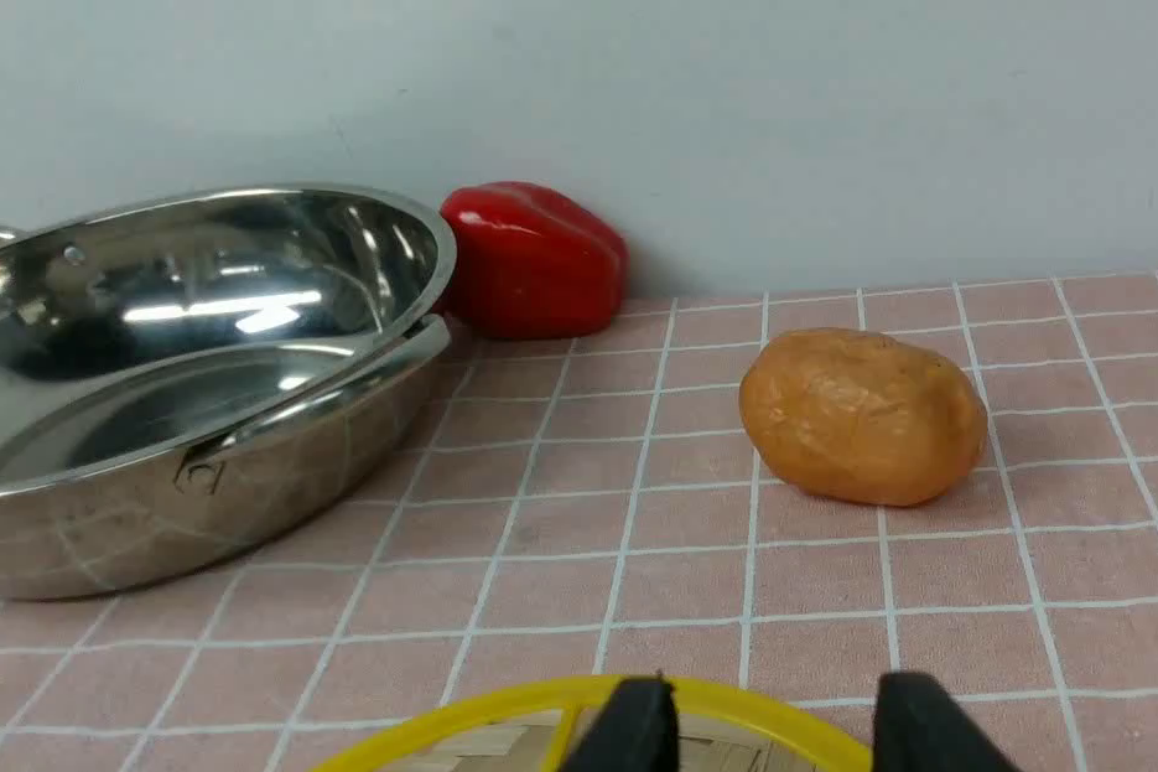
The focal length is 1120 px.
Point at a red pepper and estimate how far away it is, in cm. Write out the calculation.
Pixel: (541, 255)
Opposite edges: (533, 185), (533, 338)
Apparent span = 338 - 185 = 153 px
Real span ≈ 7.5 cm
Distance = focal length * real span / apparent span = 1120 * 7.5 / 153 = 54.9 cm
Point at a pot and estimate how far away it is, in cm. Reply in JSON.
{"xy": [178, 348], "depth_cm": 56.0}
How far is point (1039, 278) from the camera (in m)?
0.57
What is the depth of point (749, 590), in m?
0.39
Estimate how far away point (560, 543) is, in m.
0.42
